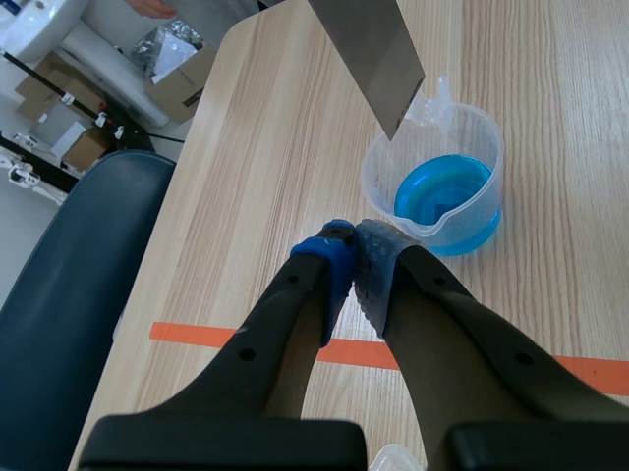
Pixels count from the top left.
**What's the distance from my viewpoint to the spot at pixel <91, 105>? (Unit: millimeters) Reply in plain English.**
Along the camera's viewing axis, the spot at pixel <91, 105> is 2071 mm out.

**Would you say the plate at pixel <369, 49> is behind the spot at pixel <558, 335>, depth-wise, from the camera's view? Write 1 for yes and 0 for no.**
0

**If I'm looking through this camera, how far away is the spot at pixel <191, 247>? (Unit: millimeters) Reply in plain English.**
From where the picture was taken, the spot at pixel <191, 247> is about 472 mm away.

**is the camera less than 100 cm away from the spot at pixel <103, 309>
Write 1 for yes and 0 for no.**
1

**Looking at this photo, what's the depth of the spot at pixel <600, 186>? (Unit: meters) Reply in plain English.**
From the lens, the spot at pixel <600, 186> is about 0.276 m away.

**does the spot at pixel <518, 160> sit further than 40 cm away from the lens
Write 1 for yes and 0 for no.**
0

